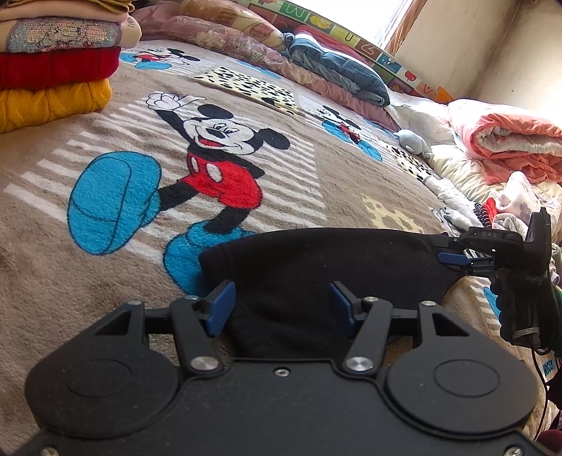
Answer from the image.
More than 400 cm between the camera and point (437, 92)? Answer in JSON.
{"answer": false}
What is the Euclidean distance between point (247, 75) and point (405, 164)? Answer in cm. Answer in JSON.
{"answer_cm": 58.3}
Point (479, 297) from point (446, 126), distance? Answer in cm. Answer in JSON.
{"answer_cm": 106.6}
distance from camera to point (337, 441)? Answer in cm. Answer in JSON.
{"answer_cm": 3.6}
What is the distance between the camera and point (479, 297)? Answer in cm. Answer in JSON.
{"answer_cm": 33.6}
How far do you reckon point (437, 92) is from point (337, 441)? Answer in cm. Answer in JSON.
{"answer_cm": 203.1}
